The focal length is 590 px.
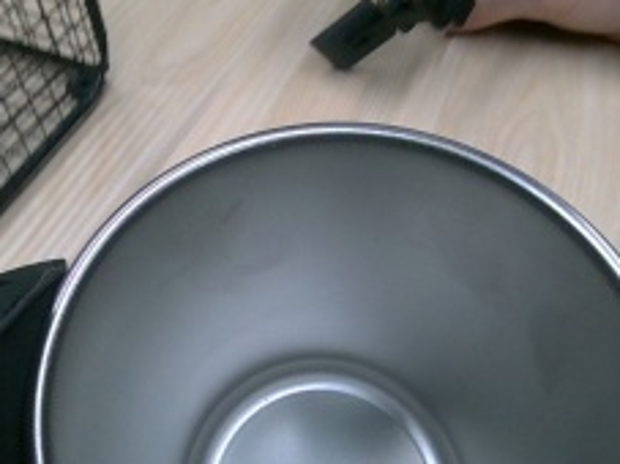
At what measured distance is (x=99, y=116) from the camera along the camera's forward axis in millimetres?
302

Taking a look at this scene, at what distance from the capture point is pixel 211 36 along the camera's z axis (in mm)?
344

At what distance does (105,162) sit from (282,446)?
0.678 feet

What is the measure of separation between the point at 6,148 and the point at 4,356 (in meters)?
0.244

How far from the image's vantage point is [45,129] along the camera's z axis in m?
0.291

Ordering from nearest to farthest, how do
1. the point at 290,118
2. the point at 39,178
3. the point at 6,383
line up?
1. the point at 6,383
2. the point at 39,178
3. the point at 290,118

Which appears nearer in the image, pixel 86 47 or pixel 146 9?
pixel 86 47

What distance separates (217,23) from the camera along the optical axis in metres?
0.352

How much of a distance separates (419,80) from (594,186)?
10.6 cm

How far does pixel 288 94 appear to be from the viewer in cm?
31.8

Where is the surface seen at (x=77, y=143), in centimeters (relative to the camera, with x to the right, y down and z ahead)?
(-11.5, -4.4, 29.0)

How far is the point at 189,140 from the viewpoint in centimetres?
29.5

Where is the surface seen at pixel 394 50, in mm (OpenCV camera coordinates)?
(48, -103, 344)

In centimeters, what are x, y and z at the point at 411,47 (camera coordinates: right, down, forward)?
(5.7, -10.5, 34.5)

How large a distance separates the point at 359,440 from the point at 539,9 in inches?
11.43

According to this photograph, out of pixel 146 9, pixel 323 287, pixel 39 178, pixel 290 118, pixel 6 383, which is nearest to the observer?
pixel 6 383

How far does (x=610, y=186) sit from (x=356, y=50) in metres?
0.142

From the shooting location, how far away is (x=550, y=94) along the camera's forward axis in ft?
1.073

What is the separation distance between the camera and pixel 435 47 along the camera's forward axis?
13.64 inches

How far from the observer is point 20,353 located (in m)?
0.076

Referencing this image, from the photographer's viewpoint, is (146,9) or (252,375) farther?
(146,9)

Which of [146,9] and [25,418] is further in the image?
[146,9]
